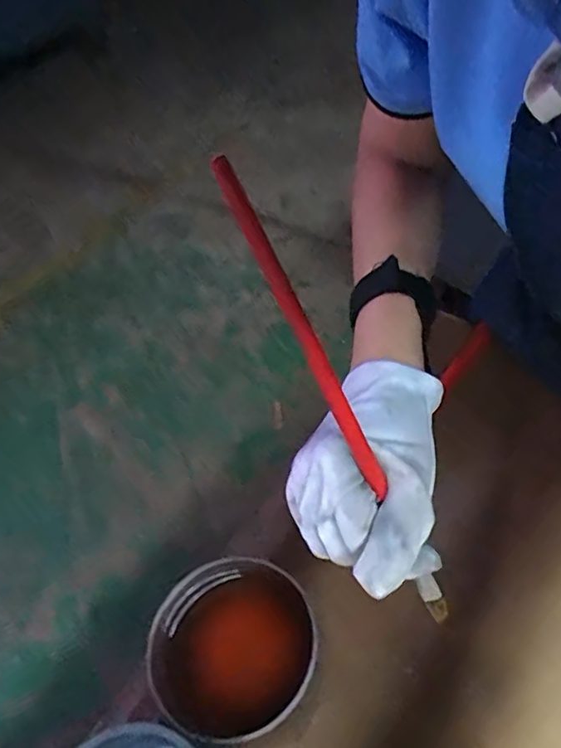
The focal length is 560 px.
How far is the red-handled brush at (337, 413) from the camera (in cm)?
27.5
